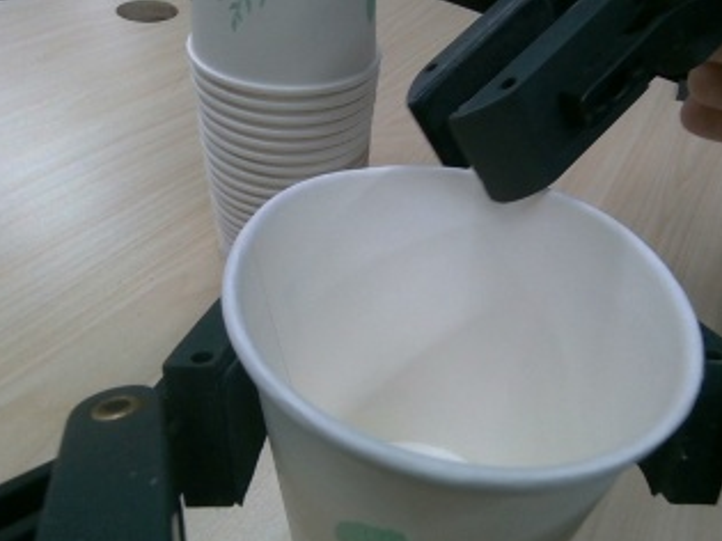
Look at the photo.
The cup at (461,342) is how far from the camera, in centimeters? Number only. 10.2
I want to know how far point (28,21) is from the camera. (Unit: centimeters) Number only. 40.0
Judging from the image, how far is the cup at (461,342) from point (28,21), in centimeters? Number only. 45.9
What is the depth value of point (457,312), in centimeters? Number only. 9.9
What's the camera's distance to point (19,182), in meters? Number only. 0.273
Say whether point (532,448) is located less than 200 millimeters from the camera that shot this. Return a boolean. True
